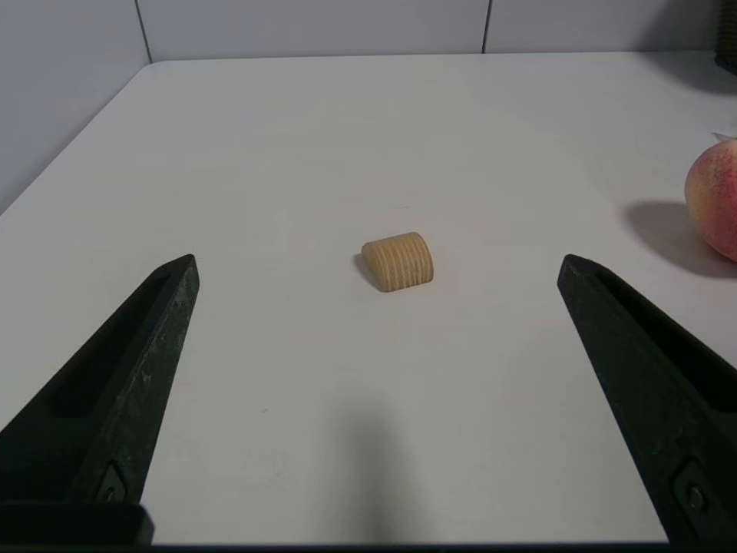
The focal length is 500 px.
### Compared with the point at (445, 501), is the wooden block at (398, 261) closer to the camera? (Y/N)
N

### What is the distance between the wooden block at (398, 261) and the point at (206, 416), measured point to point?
135 millimeters

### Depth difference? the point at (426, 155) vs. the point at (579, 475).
198 millimeters

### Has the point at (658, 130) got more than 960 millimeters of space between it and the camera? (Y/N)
N

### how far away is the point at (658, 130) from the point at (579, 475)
366 millimeters

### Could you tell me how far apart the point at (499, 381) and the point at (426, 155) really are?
227 millimeters

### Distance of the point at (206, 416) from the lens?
235 millimeters

